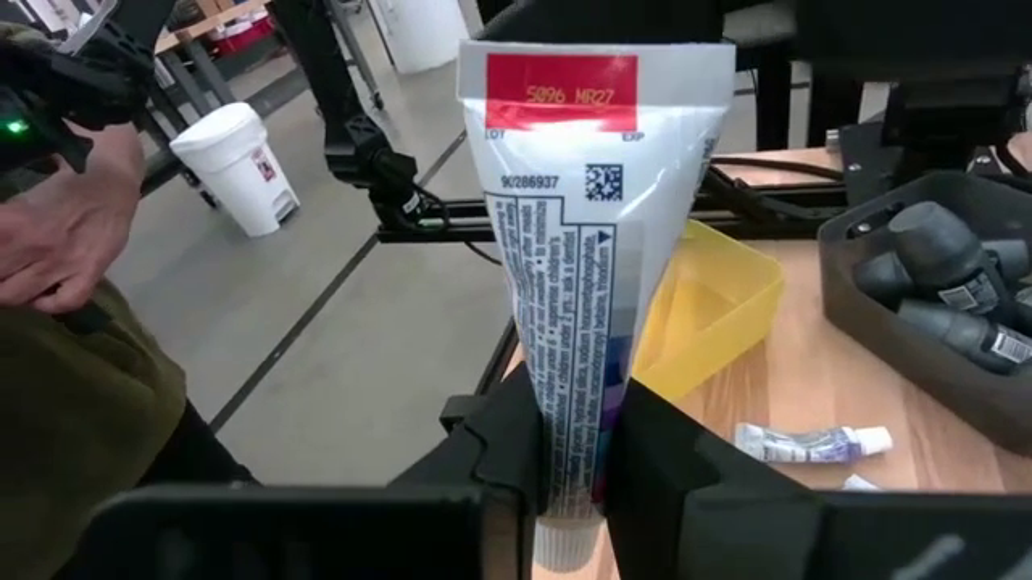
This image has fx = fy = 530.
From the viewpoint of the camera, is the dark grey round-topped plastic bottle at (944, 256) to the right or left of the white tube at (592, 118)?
right

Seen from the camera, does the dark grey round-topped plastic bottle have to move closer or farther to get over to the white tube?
closer

